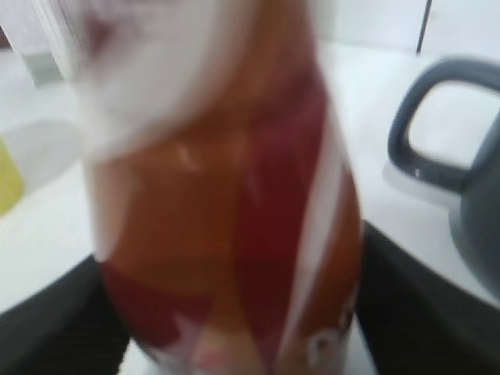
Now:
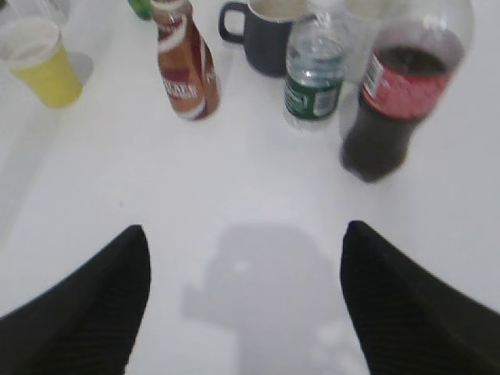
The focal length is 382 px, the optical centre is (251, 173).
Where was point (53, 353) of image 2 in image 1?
on the gripper
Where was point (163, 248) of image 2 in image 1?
out of view
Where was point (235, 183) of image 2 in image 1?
out of view
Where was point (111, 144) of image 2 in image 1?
[26, 217]
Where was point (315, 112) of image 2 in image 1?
out of view
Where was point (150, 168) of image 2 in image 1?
hidden
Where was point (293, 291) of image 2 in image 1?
out of view
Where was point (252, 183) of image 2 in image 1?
out of view
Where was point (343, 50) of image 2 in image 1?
out of view
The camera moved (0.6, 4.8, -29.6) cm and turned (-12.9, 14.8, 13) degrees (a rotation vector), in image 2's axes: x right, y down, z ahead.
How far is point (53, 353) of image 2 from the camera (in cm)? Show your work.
In image 1: it moves with the camera, so can't triangulate
Depth by eye ≈ 6.4 cm
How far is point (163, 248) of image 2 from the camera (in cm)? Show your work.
In image 1: out of view, so can't triangulate
Depth by eye ≈ 39.5 cm
